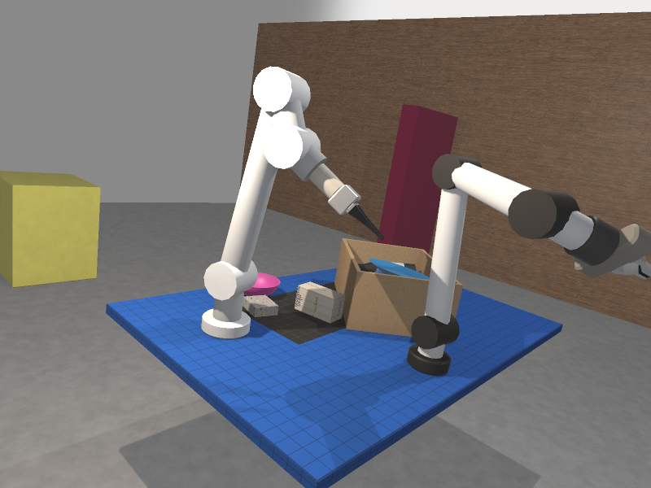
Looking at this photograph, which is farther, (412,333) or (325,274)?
(325,274)

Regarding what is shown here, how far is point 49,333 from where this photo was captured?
224.8cm

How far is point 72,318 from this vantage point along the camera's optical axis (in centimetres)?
243.4

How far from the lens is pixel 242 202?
1.052 metres

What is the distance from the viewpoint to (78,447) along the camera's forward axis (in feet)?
5.072

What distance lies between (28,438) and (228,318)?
0.992m

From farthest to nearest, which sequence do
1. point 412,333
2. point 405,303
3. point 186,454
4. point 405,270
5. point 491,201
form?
1. point 186,454
2. point 405,270
3. point 405,303
4. point 412,333
5. point 491,201

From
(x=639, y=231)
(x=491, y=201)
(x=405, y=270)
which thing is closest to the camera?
(x=639, y=231)

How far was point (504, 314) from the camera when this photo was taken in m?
1.634

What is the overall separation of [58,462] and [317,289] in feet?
3.322

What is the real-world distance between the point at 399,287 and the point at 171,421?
1.080 meters

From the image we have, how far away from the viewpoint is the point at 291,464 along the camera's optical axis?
2.439ft

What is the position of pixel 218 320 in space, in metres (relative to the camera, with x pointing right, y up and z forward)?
(-0.262, -0.188, 1.126)

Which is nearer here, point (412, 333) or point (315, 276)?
point (412, 333)

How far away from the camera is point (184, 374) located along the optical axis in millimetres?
956

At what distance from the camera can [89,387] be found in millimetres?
1877

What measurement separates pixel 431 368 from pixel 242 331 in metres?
0.463

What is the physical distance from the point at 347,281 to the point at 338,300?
10.2 centimetres

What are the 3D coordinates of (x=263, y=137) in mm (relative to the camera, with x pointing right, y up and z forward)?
(-136, 234, 1006)

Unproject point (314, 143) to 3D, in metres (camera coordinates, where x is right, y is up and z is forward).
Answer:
(-0.024, 0.216, 0.992)

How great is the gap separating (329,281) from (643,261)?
3.493 feet

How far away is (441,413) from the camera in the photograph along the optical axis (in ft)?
6.887

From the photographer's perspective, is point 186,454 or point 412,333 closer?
point 412,333
